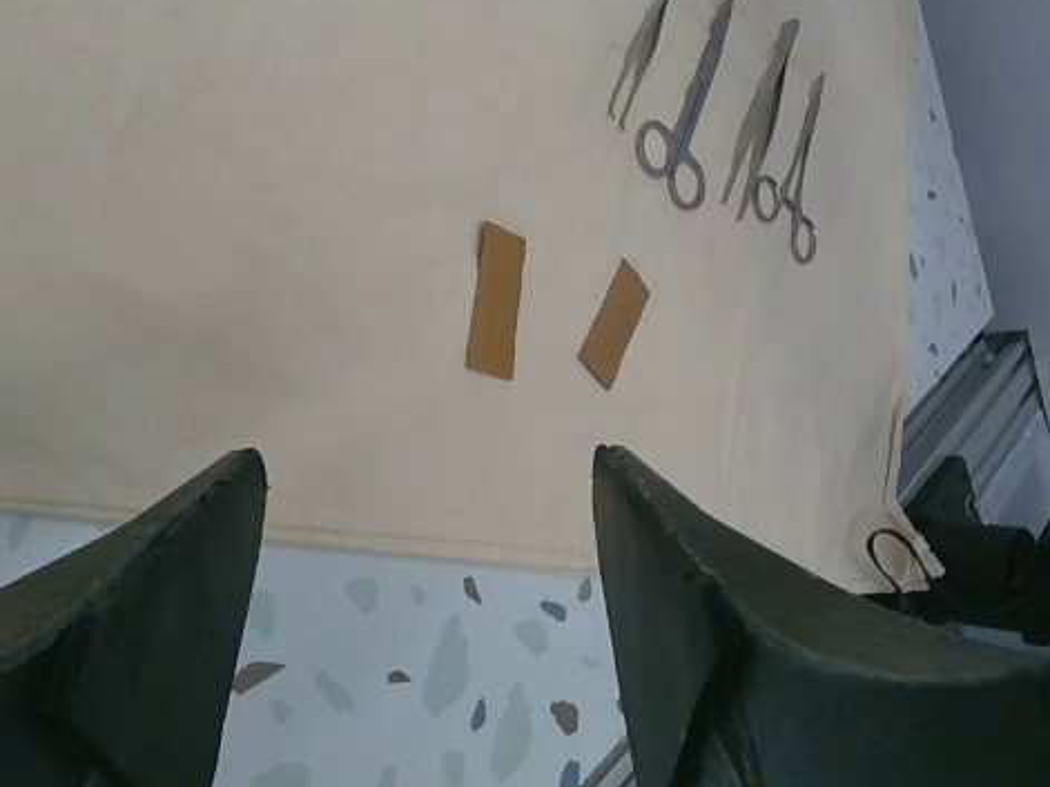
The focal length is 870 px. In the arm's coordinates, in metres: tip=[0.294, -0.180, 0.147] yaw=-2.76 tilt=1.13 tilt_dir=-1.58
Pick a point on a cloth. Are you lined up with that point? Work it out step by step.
Cloth: pixel (154, 90)
Where the gripper would land if it went straight down: (151, 449)
Gap right in the picture ~ -0.007 m
Gap up in the picture ~ 0.107 m
Picture right, in the arm's axes = (cos(yaw), sin(yaw)) = (cos(-2.76), sin(-2.76)) = (-0.928, -0.372)
Picture up, in the arm's axes = (-sin(yaw), cos(yaw)) = (0.372, -0.928)
Move = gap right * picture right + gap up * picture up = -0.007 * (-0.928, -0.372) + 0.107 * (0.372, -0.928) = (0.046, -0.097) m
New position = tip + move = (0.294, -0.180) + (0.046, -0.097) = (0.340, -0.277) m
Distance to move = sqrt(0.046**2 + (-0.097)**2) = 0.107 m
Lined up (within 0.02 m)? 0.107 >= 0.02, so no
